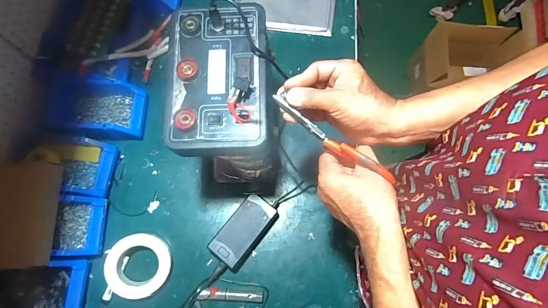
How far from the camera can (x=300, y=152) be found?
70.9cm

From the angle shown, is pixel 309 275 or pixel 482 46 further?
pixel 482 46

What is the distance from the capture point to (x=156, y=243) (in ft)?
2.099

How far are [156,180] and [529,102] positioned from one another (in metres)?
0.655

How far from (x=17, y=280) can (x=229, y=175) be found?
0.456 meters

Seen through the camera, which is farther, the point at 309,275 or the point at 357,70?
the point at 309,275

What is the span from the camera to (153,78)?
2.494 feet

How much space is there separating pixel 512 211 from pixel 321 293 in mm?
511

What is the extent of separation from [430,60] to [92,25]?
126.5 cm

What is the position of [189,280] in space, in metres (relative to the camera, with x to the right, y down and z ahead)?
(-0.173, 0.259, 0.635)

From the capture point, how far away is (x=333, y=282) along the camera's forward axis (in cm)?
64.0

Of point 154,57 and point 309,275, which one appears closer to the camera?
point 309,275

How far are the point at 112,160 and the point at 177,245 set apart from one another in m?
0.233

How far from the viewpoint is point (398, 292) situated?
0.300m

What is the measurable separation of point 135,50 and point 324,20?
0.470 metres

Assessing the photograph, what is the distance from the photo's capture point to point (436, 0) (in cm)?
171.9

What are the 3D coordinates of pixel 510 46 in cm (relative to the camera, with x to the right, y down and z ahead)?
(112.6, -51.2, 147.5)

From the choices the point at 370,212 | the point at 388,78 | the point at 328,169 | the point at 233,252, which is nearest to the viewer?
the point at 370,212

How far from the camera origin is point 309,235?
670mm

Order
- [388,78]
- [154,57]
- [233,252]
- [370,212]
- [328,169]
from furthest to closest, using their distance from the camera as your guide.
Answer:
[388,78] → [154,57] → [233,252] → [328,169] → [370,212]

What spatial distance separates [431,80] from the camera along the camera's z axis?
51.90 inches

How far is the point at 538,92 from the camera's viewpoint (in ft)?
0.710

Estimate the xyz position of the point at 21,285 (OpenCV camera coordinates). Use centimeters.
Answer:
(-49.2, 25.6, 60.2)
